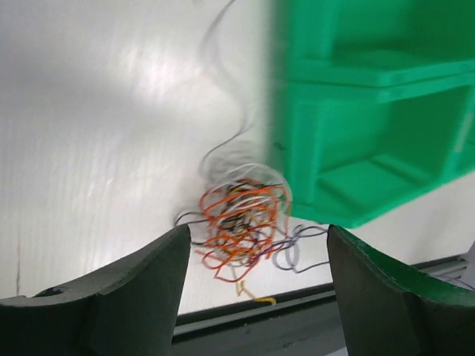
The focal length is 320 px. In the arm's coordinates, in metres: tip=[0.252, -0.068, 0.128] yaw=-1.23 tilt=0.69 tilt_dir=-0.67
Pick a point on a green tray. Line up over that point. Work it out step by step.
Green tray: at (359, 40)
Spot straight below the gripper: (160, 153)
Gap right in the image ~ 0.192 m
Gap up in the image ~ 0.070 m
Image right, in the arm's axes = (cos(yaw), sin(yaw)) = (cos(-1.23), sin(-1.23)) = (0.334, -0.942)
Image up, in the arm's axes = (-sin(yaw), cos(yaw)) = (0.942, 0.334)
Move = gap right * image right + gap up * image up = 0.192 * (0.334, -0.942) + 0.070 * (0.942, 0.334) = (0.130, -0.157) m
Goal = tip + move = (0.252, -0.068) + (0.130, -0.157) = (0.382, -0.225) m
Distance to move = sqrt(0.130**2 + (-0.157)**2) = 0.204 m
Lined up to begin with (within 0.02 m)? 0.204 >= 0.02, so no
